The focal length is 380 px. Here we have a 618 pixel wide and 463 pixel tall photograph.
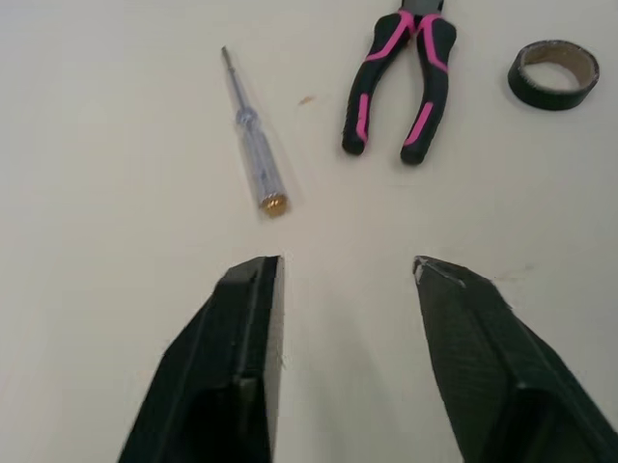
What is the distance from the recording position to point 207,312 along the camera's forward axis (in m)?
0.069

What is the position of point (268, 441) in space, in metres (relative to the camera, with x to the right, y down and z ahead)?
(-0.007, 0.036, 0.066)

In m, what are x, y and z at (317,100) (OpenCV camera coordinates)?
(0.004, -0.082, 0.234)

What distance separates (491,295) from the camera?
0.073 m

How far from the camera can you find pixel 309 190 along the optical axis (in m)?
0.209

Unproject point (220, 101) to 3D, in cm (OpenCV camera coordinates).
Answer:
(-5.8, -8.5, 24.2)

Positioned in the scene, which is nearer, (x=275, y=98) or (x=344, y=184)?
(x=344, y=184)

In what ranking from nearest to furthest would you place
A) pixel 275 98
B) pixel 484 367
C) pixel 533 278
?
1. pixel 484 367
2. pixel 533 278
3. pixel 275 98

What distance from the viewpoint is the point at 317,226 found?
19.9 cm

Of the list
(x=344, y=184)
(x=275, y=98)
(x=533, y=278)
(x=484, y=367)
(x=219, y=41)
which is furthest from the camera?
(x=219, y=41)

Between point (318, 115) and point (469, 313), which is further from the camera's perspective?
point (318, 115)

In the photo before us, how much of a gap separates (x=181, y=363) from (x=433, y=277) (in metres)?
0.056

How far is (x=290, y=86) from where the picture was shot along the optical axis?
24.2cm

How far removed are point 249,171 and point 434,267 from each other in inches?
5.96

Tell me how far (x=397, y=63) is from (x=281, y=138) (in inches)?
3.59

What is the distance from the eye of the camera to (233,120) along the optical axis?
23.4 centimetres

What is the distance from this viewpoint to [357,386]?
0.520ft

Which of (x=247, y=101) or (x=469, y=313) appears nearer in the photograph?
(x=469, y=313)

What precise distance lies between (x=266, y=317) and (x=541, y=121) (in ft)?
0.725

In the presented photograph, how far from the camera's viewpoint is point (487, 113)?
223 millimetres

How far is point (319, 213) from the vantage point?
20.2 centimetres

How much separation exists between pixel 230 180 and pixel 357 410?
136 millimetres
